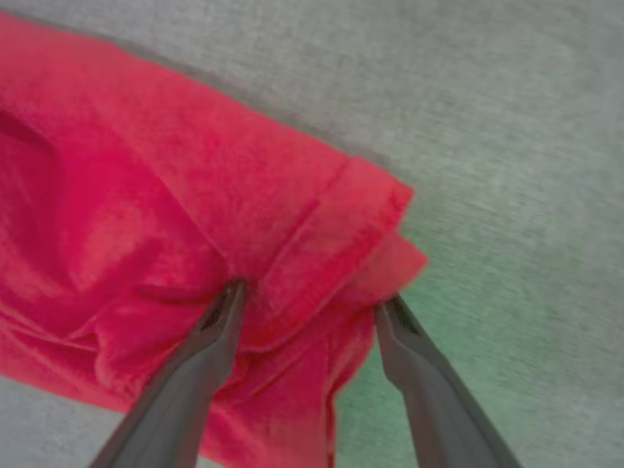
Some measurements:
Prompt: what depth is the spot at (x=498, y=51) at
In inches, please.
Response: Approx. 3.8 in

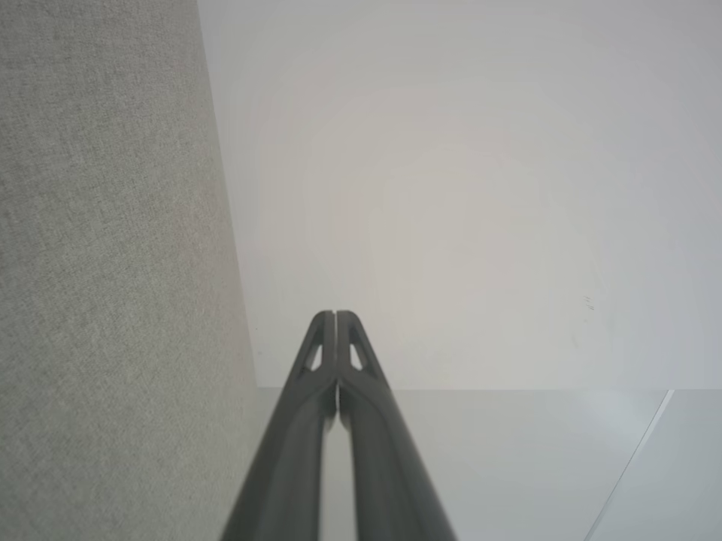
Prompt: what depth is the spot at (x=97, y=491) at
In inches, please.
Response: Approx. 7.5 in

